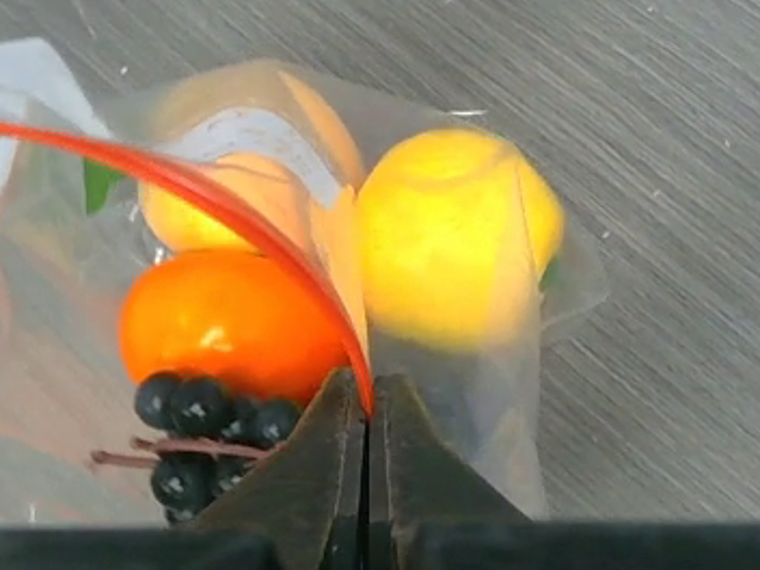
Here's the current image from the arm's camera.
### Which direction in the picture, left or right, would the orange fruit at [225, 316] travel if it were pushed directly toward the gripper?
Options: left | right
right

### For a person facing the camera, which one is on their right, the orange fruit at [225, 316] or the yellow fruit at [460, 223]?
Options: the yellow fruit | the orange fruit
the orange fruit

